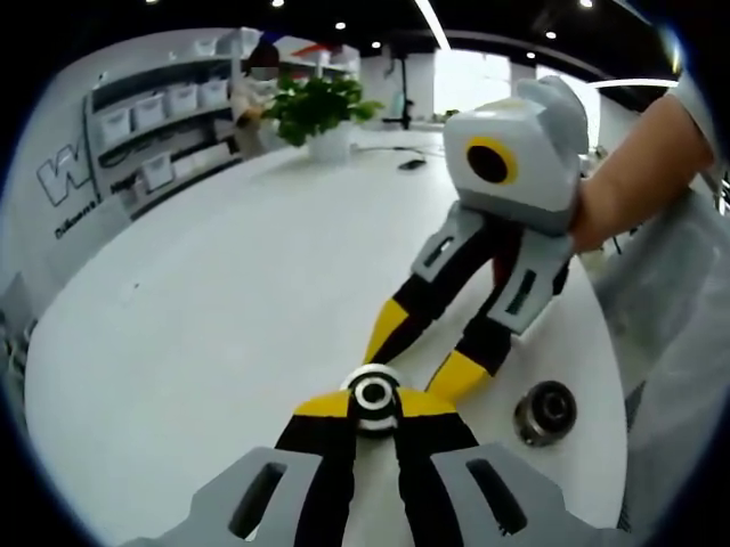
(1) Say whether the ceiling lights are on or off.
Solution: The ceiling lights are on.
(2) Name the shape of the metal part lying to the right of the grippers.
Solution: Round, like a short cylinder
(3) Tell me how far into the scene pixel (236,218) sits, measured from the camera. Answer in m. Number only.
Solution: 0.376
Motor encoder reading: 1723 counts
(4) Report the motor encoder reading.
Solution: The motor encoder reads 1723 counts.
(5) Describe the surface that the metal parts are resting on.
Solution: They are on a smooth white tabletop.
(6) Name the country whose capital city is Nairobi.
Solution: Nairobi is the capital of Kenya.
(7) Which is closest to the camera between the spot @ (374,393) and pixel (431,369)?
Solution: spot @ (374,393)
